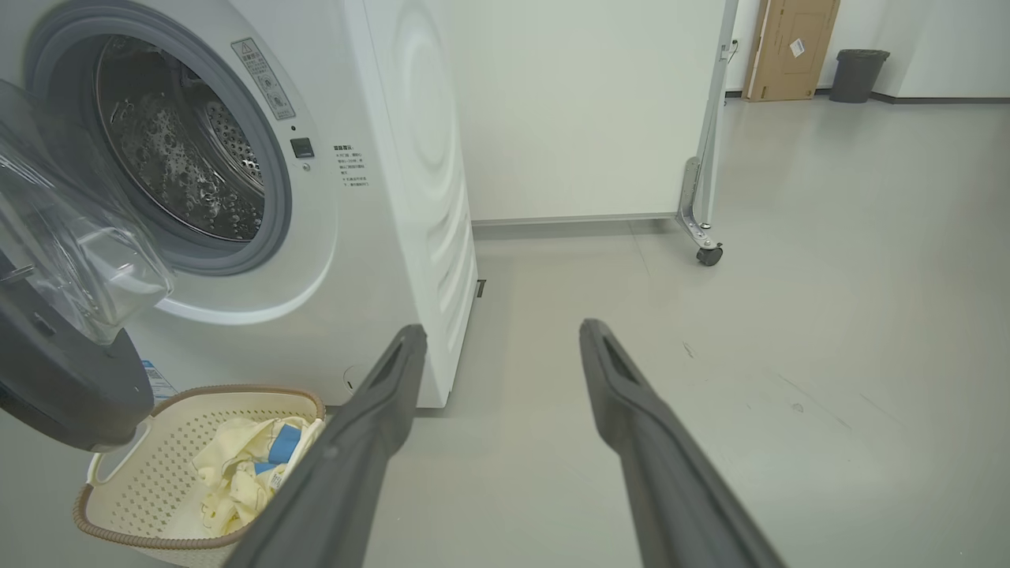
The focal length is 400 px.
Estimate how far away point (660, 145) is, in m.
1.039
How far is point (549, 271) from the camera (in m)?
1.065
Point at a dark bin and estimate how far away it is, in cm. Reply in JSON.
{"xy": [860, 75], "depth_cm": 242.1}
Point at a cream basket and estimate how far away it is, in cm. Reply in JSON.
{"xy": [117, 473], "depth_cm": 51.0}
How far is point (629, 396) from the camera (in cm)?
8.9
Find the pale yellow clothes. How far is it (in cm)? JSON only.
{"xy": [236, 465], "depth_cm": 51.2}
